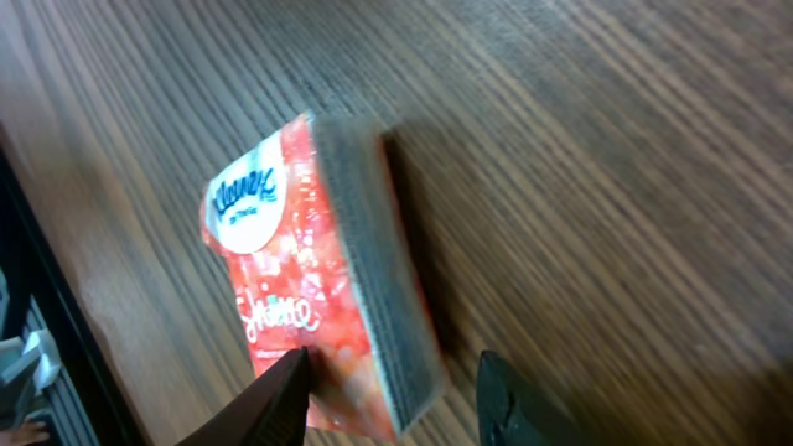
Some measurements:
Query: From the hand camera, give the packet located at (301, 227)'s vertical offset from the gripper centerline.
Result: Up by 3.4 centimetres
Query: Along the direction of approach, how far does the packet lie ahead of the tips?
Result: Roughly 0.7 centimetres
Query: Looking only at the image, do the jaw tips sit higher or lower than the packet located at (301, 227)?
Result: Lower
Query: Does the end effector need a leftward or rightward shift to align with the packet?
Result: Left
